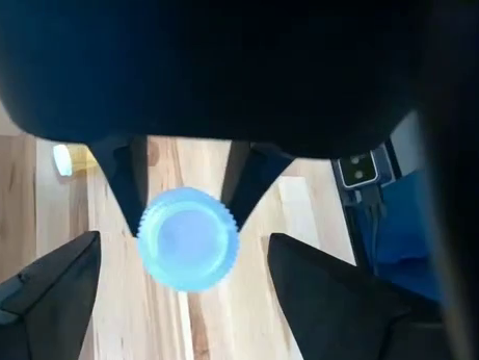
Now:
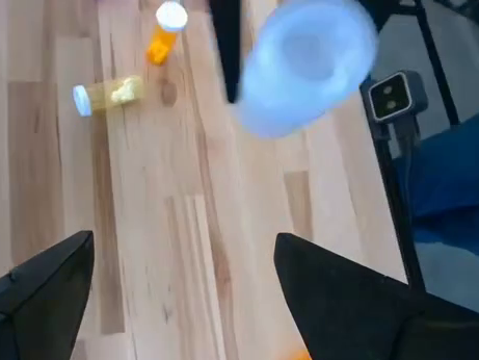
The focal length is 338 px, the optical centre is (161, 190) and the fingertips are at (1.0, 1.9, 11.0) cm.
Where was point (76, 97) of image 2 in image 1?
[57, 157]
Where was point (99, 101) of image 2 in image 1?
[80, 162]
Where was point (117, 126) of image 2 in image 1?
[98, 185]
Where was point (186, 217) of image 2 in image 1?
[168, 303]
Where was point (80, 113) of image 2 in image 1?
[60, 173]
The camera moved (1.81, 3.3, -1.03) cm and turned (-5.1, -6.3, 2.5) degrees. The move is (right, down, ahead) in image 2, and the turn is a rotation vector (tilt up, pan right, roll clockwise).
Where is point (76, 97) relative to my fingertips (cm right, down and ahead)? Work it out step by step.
In image 1: (57, 157)
Lens distortion: small
Corrected for the turn = (57, 157) rotated by (5.1, 6.3, -2.5) degrees = (94, 131)
Disparity in y = 131 - 97 = 34 px
Pixels from centre = 131 - 190 = -59 px
Depth = (focal length × move down - pixels from centre × move ahead) / disparity = (338 × 3.3 - (-59) × (-1.03)) / 34 = (1115.4 - 60.77) / 34 = 1054.63 / 34 = 31.0 cm
Right of the camera = (x - centre x) × depth / focal length = (76 - 161) × 31.0 / 338 = -7.8 cm
Down from the camera = (y - centre y) × depth / focal length = (97 - 190) × 31.0 / 338 = -8.5 cm
From the fingertips = (right, down, depth) - fingertips = (-7.8, -8.5, 31.0) - (1.0, 1.9, 11.0) = (-8.8, -10.4, 20.0) cm
Between the fingers? no
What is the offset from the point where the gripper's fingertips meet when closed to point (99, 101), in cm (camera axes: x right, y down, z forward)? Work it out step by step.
In image 1: (80, 162)
Lens distortion: small
Corrected for the turn = (80, 162) rotated by (5.1, 6.3, -2.5) degrees = (116, 135)
Disparity in y = 135 - 101 = 34 px
Pixels from centre = 135 - 190 = -55 px
Depth = (focal length × move down - pixels from centre × move ahead) / disparity = (338 × 3.3 - (-55) × (-1.03)) / 34 = (1115.4 - 56.65) / 34 = 1058.75 / 34 = 31.1 cm
Right of the camera = (x - centre x) × depth / focal length = (99 - 161) × 31.1 / 338 = -5.7 cm
Down from the camera = (y - centre y) × depth / focal length = (101 - 190) × 31.1 / 338 = -8.2 cm
From the fingertips = (right, down, depth) - fingertips = (-5.7, -8.2, 31.1) - (1.0, 1.9, 11.0) = (-6.7, -10.1, 20.1) cm
Between the fingers? no
